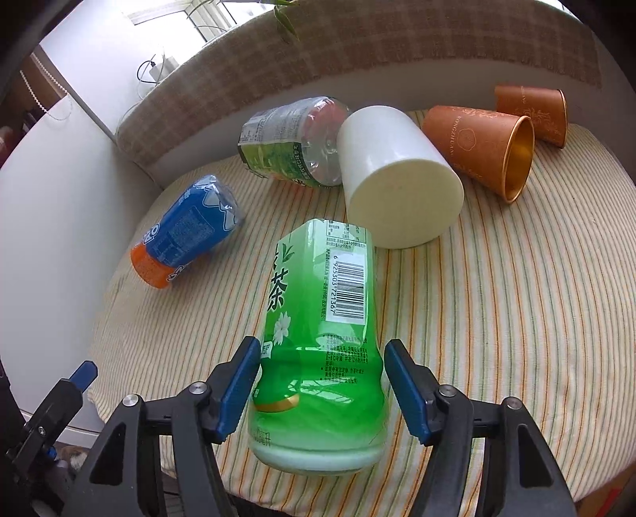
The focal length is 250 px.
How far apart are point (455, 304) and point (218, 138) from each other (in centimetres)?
45.2

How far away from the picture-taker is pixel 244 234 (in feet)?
0.78

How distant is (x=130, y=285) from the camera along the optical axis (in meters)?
0.29

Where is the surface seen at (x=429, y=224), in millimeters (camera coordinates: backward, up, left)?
(-149, 33, -73)

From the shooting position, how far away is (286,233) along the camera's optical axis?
0.22 m

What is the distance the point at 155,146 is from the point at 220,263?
38.9 centimetres

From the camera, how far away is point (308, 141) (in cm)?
16.8

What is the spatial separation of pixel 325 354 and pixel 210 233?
178 mm

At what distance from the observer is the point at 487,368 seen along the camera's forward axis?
4.36 inches

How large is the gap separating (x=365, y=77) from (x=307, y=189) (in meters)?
0.21

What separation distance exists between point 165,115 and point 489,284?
20.96 inches

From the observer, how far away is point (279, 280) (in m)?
0.11

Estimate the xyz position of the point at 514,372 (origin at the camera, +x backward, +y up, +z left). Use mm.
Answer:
(-102, -57, -115)

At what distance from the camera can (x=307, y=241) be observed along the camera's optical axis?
10.4cm

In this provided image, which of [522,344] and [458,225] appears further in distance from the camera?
[458,225]

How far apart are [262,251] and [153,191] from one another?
0.48 m

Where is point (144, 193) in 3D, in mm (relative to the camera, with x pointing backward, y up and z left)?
(-452, 195, 419)

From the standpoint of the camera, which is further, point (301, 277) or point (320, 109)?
point (320, 109)

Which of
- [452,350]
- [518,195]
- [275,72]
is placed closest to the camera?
[452,350]

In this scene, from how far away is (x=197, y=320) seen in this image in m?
0.21

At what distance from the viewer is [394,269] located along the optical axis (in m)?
0.16

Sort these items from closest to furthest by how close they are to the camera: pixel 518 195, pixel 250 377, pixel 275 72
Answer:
pixel 250 377 → pixel 518 195 → pixel 275 72

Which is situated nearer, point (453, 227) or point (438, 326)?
point (438, 326)
